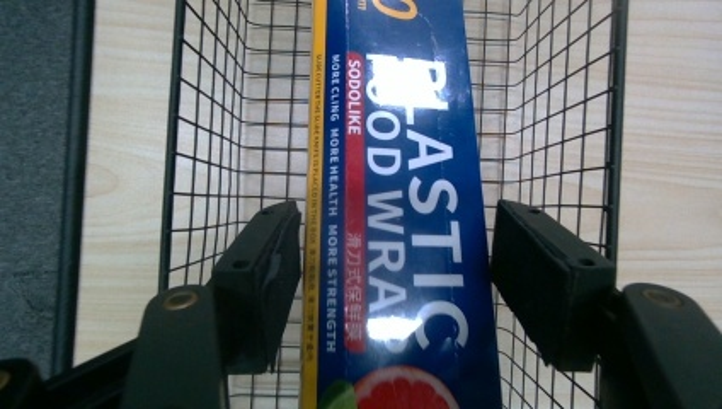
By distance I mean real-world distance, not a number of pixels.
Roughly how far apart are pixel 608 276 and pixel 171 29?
0.222m

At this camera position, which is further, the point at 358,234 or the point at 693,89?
the point at 693,89

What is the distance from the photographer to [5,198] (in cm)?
85.9

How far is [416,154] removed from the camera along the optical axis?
9.2 cm

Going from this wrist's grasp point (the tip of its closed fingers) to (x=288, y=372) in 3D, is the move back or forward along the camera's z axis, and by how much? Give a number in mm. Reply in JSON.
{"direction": "forward", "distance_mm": 83}

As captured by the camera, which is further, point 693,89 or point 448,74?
point 693,89

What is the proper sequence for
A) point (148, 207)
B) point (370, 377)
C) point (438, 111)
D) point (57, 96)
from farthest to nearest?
point (57, 96) → point (148, 207) → point (438, 111) → point (370, 377)

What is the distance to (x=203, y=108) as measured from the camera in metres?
0.195

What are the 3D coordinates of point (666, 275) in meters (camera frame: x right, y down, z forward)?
(0.171, 0.039, 0.205)

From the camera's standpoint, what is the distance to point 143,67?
19.4cm

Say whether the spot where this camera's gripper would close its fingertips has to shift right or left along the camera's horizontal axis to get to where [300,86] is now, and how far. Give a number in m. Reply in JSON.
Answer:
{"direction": "left", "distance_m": 0.042}

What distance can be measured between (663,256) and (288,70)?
0.231 m

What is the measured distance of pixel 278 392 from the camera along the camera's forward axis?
19.7cm

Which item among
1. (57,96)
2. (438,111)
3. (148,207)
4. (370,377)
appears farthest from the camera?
(57,96)

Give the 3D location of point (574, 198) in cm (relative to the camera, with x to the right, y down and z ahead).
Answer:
(11.8, -0.3, 20.3)

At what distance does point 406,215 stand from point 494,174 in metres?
0.131

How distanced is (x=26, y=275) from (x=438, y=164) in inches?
44.63

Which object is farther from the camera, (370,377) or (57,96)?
(57,96)

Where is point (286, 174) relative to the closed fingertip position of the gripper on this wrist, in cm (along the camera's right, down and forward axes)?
(-4.9, -2.3, 8.3)

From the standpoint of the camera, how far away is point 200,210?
195 mm

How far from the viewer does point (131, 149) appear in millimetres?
194

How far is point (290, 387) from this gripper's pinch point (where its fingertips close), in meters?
0.131

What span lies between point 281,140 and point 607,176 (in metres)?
0.147

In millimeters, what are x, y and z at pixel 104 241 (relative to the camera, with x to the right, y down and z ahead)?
(-135, 19, 193)

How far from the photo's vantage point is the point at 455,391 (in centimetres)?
7.6

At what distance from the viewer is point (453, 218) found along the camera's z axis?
8.8 centimetres

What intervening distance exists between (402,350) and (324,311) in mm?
18
